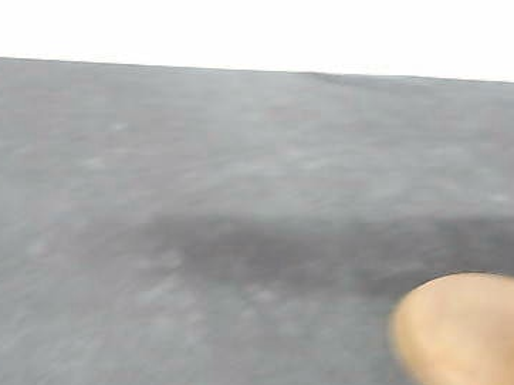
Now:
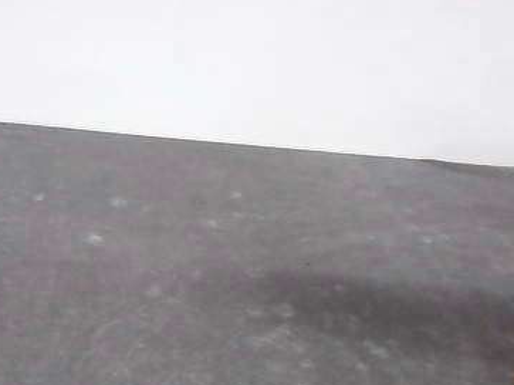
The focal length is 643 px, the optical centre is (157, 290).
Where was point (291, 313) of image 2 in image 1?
[179, 261]
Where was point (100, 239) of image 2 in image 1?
out of view
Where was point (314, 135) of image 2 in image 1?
[197, 53]
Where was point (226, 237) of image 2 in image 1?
[110, 178]
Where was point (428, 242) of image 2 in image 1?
[311, 167]
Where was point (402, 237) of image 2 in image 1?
[286, 165]
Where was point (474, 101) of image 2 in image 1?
[353, 11]
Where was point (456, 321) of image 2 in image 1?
[337, 253]
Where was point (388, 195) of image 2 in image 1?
[272, 117]
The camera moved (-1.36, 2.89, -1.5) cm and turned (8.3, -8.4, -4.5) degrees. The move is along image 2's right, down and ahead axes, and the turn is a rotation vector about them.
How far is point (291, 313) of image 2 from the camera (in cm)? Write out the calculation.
In image 1: (179, 261)
Lens distortion: small
With the camera's turn undone = (179, 261) rotated by (-8.3, 8.4, 4.5) degrees = (273, 360)
Shift in y = 360 − 313 = 47 px
Pixels from centre = 360 − 290 = 70 px
Depth = (focal length × move down − pixels from centre × move ahead) ÷ shift = (643 × 2.89 − 70 × (-1.5)) ÷ 47 = (1858.27 − (-105)) ÷ 47 = 1963.27 ÷ 47 = 41.8 cm
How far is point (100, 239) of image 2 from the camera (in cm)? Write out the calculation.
In image 1: out of view, so can't triangulate
Estimated depth ≈ 48.7 cm
